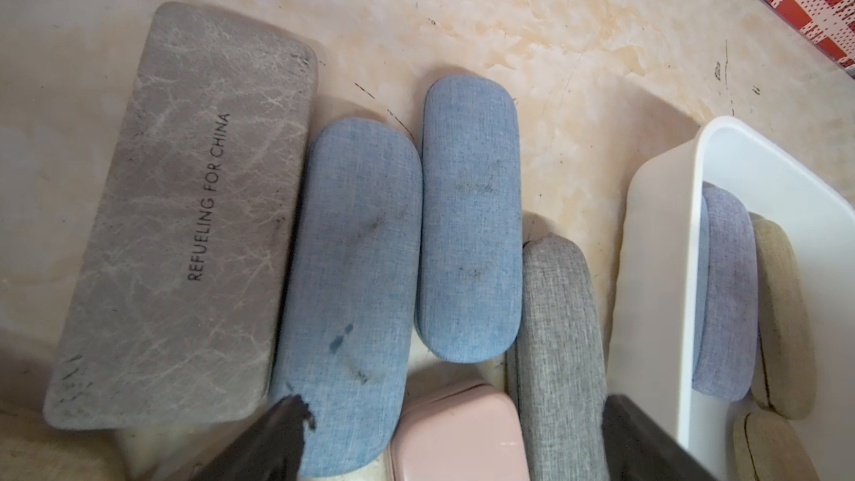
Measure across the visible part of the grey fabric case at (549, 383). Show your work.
Physical span ≈ 5.7 cm
Edges: (510, 386), (605, 381)
Apparent span = √((605 - 510)² + (386 - 381)²) = 95 px
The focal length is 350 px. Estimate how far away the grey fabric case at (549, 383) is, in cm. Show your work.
Depth = focal length · physical span / apparent span = 350 · 5.7 / 95 = 21.0 cm
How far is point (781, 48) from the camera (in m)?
0.456
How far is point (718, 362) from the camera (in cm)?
25.4
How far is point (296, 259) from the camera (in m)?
0.152
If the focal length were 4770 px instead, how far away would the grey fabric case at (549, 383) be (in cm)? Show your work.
Depth = focal length · physical span / apparent span = 4770 · 5.7 / 95 = 286.2 cm
